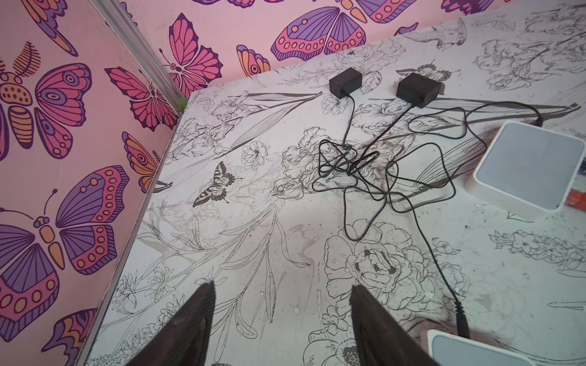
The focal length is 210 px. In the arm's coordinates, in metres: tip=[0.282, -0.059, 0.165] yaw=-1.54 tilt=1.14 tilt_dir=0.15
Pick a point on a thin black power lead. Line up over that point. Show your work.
Thin black power lead: pixel (349, 164)
Where the gripper would land: (316, 326)
Offset right in the picture ≈ 0.070 m
Offset up in the picture ≈ 0.186 m
Picture right, in the arm's axes = (cos(yaw), sin(yaw)) = (cos(-1.54), sin(-1.54)) = (0.031, -1.000)
Picture up, in the arm's axes = (-sin(yaw), cos(yaw)) = (1.000, 0.031)
Move = offset right × picture right + offset up × picture up = 0.070 × (0.031, -1.000) + 0.186 × (1.000, 0.031) = (0.188, -0.064) m
Goal = tip + move = (0.282, -0.059) + (0.188, -0.064) = (0.470, -0.123) m
Length of the move = √(0.188² + (-0.064)²) = 0.199 m
Lined up before the move (within 0.02 m)? 0.199 ≥ 0.02, so no
